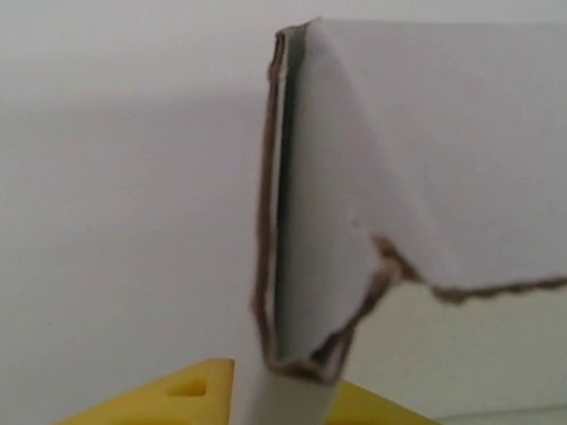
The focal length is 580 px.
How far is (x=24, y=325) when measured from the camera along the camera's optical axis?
8.58 inches

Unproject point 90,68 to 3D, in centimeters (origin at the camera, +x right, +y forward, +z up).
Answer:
(-9.3, 26.9, 6.9)

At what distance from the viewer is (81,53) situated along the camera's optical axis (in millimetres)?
272

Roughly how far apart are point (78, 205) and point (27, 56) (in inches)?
3.36

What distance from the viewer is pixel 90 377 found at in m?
0.214

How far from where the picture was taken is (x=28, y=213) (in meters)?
0.236

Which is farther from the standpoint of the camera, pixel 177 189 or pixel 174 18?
pixel 174 18

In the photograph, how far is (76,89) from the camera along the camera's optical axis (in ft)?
0.865

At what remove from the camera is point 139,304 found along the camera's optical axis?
228mm

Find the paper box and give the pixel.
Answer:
(502, 146)

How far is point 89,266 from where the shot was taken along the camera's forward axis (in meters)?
0.231

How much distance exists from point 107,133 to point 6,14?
89 millimetres

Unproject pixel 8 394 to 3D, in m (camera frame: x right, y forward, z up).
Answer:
(-0.100, 0.208, -0.066)

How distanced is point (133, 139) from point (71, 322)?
0.278 feet

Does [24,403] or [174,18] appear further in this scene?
[174,18]

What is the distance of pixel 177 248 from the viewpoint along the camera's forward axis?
0.239 meters

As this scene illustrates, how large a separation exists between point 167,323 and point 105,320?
0.079 ft
